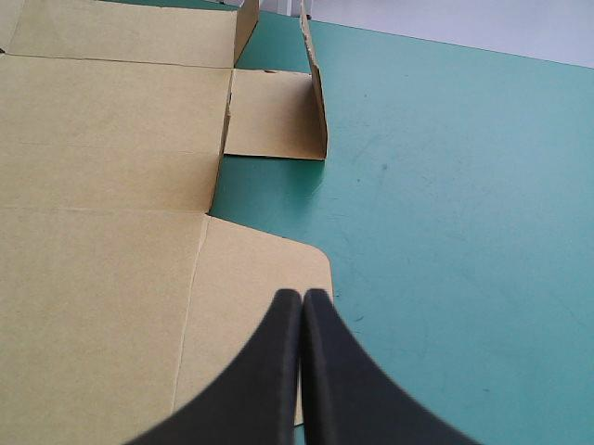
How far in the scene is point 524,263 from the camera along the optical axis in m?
0.37

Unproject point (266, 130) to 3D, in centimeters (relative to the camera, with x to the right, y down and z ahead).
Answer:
(-3.1, -7.5, 48.5)

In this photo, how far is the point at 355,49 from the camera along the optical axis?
2.162 ft

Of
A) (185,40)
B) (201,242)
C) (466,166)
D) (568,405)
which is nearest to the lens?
(568,405)

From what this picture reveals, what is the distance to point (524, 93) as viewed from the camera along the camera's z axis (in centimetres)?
60.0

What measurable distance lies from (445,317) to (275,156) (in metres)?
0.22

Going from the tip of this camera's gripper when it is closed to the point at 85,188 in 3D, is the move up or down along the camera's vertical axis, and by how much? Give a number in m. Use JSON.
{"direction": "up", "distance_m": 0.043}

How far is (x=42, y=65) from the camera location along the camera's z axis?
0.54m

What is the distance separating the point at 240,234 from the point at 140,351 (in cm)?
11.8

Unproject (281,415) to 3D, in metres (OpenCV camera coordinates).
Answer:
(-0.002, 0.031, 0.066)

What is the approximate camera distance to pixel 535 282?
360 mm

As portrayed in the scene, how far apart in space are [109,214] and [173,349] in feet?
0.45

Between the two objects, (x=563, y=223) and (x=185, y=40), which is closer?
(x=563, y=223)

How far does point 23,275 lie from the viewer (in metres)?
0.31

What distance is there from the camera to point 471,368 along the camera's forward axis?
299mm

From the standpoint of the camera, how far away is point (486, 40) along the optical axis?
70.5cm

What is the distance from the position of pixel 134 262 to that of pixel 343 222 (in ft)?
0.56

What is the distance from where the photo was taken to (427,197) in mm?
424

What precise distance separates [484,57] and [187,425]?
2.361ft

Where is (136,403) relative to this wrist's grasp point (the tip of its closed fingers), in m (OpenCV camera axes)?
(-0.090, 0.081, 0.137)

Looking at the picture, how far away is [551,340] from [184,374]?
0.815 feet

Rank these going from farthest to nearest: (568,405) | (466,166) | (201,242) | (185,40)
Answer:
1. (185,40)
2. (466,166)
3. (201,242)
4. (568,405)

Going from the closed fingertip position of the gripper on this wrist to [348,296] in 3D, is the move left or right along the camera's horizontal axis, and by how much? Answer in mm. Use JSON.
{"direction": "right", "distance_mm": 37}

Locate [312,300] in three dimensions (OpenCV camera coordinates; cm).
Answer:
(0.4, 2.4, 10.9)

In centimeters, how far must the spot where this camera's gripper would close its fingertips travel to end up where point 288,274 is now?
21.8

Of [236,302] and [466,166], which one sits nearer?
[236,302]

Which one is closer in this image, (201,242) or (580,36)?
(201,242)
